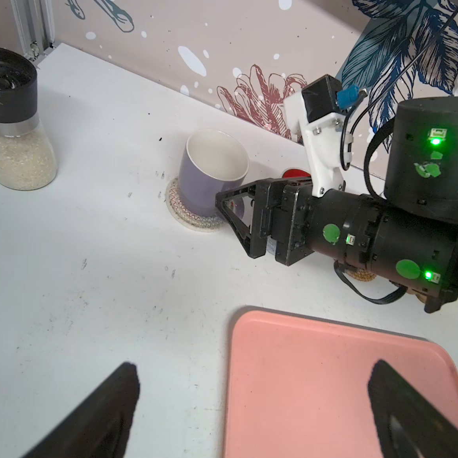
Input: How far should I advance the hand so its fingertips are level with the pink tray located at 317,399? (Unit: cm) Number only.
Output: 13.4
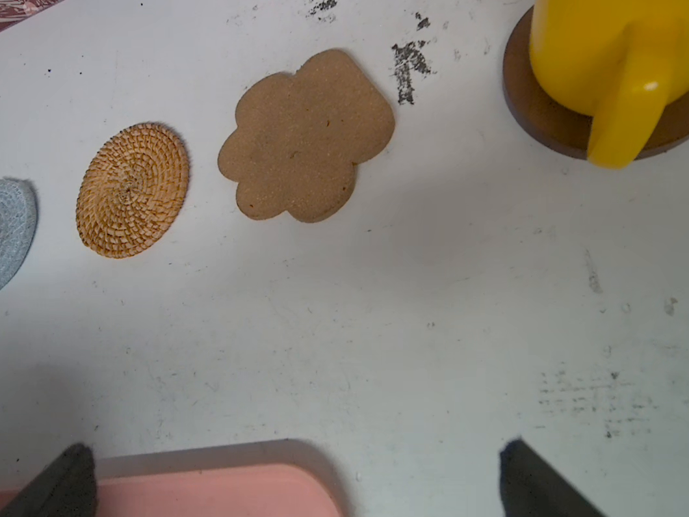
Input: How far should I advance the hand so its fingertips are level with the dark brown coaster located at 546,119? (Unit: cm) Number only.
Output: 17.9
